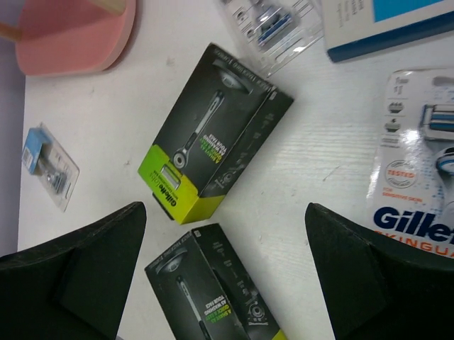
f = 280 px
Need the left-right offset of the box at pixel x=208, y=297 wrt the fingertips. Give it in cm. For the box at pixel x=208, y=297: 1.5 cm to the left.
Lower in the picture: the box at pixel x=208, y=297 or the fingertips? In the picture, the box at pixel x=208, y=297 appears lower than the fingertips.
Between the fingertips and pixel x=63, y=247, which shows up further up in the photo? In the photo, the fingertips appear further up.
